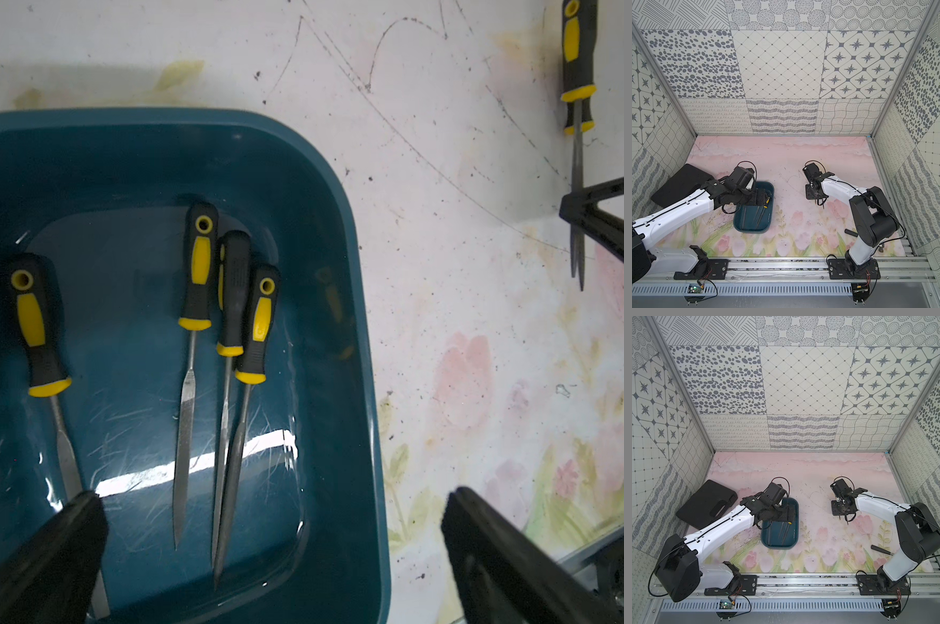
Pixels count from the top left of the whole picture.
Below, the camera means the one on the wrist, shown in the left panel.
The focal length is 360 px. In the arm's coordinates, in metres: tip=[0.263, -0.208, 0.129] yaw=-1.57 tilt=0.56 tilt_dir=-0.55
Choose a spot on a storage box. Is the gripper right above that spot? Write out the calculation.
Storage box: at (364, 384)
Spot straight below the gripper: (213, 403)
Gap right in the picture ≈ 0.056 m
Gap up in the picture ≈ 0.020 m
Picture right, in the arm's axes = (cos(yaw), sin(yaw)) = (cos(-1.57), sin(-1.57)) = (0.001, -1.000)
Picture up, in the arm's axes = (-sin(yaw), cos(yaw)) = (1.000, 0.001)
Move = gap right × picture right + gap up × picture up = 0.056 × (0.001, -1.000) + 0.020 × (1.000, 0.001) = (0.020, -0.056) m
Goal = tip + move = (0.263, -0.208) + (0.020, -0.056) = (0.283, -0.264) m
Distance to move = √(0.020² + (-0.056)²) = 0.059 m
Lined up (within 0.02 m)? 0.059 ≥ 0.02, so no
